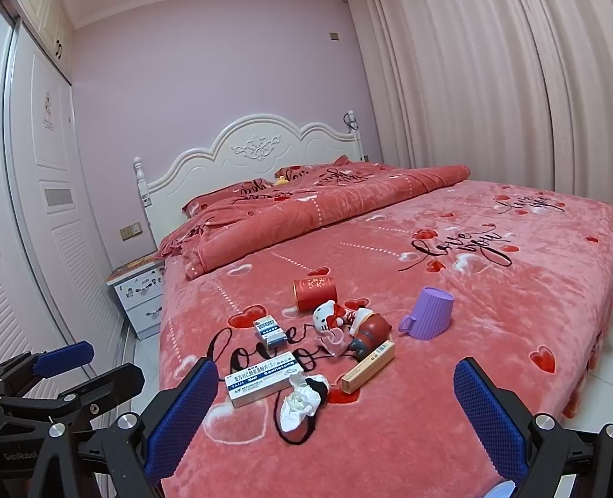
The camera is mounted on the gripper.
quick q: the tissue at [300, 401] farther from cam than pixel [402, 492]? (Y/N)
Y

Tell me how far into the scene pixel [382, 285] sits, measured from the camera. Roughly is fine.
60 cm

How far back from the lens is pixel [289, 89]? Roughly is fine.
217 cm

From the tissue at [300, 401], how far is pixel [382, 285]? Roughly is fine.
36 cm

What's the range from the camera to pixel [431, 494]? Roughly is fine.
18 cm

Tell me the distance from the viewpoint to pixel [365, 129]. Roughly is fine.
254 cm

